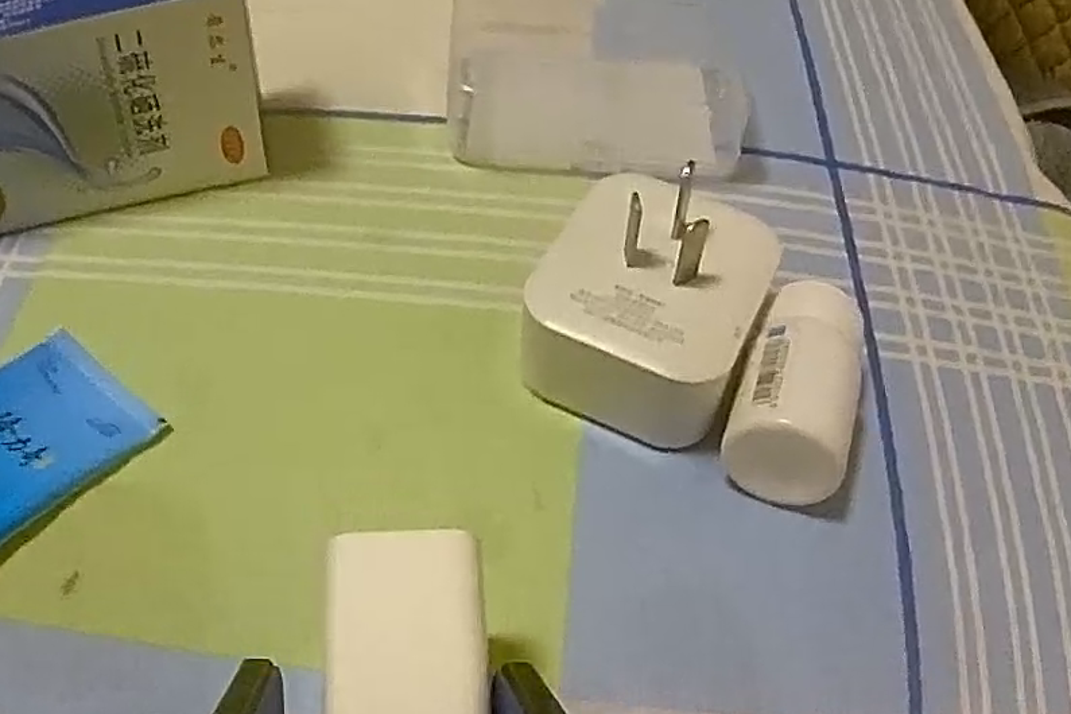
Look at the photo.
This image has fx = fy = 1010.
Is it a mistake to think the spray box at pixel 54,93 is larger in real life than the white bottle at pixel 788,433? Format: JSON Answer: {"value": "no"}
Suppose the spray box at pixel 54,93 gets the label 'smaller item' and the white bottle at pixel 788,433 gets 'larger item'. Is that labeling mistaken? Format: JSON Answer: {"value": "yes"}
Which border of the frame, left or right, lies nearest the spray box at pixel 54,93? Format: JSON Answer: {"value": "left"}
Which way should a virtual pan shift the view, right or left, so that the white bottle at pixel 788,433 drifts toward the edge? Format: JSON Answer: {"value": "left"}
